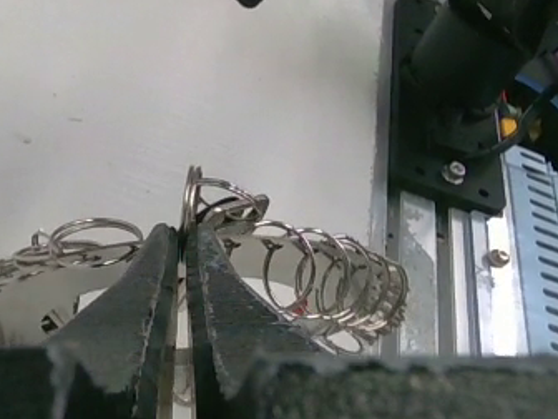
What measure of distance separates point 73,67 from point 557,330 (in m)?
0.297

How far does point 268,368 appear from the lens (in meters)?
0.035

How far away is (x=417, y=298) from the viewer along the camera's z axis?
1.147ft

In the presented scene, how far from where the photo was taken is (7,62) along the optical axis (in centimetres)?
34.1

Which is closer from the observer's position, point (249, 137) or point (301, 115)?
point (249, 137)

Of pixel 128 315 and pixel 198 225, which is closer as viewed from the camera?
pixel 128 315

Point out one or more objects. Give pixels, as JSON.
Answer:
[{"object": "ring", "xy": [319, 275]}]

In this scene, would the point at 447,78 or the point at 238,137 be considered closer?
the point at 238,137

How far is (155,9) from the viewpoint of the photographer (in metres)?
0.409

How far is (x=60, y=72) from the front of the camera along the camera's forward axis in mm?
350

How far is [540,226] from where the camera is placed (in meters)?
0.411

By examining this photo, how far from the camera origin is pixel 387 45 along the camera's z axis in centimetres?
46.8

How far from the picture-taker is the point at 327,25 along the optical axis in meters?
0.459

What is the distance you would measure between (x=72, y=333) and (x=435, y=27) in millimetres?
373

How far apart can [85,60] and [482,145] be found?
0.818 feet

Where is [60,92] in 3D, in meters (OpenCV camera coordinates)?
(-0.119, -0.064, 0.342)

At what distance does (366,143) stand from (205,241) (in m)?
0.284

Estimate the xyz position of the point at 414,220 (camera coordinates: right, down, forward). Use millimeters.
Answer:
(75, 5, 382)
